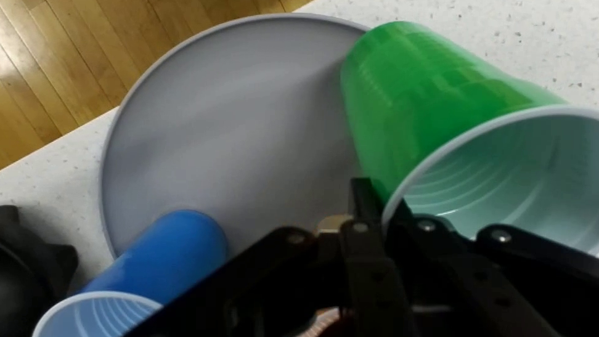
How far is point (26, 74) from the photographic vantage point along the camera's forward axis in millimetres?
1208

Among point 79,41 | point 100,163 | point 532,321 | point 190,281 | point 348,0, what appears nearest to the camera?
point 532,321

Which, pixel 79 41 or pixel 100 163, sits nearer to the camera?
pixel 100 163

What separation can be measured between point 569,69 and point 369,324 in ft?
0.877

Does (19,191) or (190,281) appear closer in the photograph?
(190,281)

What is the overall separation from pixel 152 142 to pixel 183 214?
5.5cm

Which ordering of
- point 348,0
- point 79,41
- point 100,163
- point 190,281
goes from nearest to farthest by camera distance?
point 190,281 < point 348,0 < point 100,163 < point 79,41

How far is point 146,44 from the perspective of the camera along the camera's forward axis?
1.157 m

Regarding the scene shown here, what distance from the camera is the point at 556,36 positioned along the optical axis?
0.912ft

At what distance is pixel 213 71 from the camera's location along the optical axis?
0.291 m

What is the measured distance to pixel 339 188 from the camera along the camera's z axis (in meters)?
0.312

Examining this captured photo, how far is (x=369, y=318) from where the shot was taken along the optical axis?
0.086 meters

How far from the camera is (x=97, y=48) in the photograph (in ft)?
3.839

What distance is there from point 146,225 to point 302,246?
23.7 centimetres

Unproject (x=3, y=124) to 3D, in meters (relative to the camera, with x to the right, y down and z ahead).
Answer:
(-0.840, -0.126, 1.260)

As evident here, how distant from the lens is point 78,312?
24.5 cm

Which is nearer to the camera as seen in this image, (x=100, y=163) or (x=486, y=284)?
(x=486, y=284)

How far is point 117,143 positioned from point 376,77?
0.639 feet

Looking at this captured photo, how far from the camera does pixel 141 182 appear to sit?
0.316 meters

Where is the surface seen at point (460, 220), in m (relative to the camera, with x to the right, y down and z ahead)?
(0.071, 0.023, 0.202)

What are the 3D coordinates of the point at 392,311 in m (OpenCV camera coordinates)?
(0.018, 0.028, 0.089)

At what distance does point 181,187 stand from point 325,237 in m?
0.206

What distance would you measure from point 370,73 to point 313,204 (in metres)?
0.135
